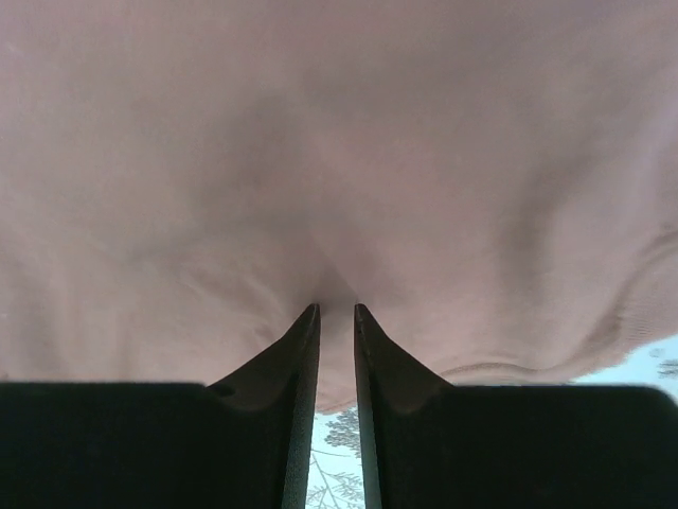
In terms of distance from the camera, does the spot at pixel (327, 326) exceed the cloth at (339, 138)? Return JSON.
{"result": true}
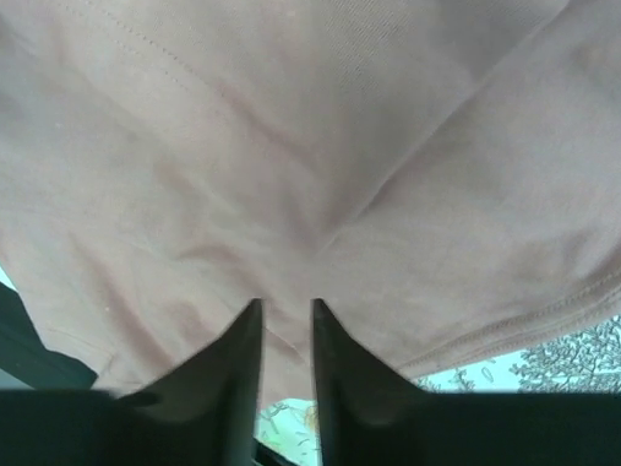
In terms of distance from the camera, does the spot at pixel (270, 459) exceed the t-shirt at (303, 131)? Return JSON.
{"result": true}
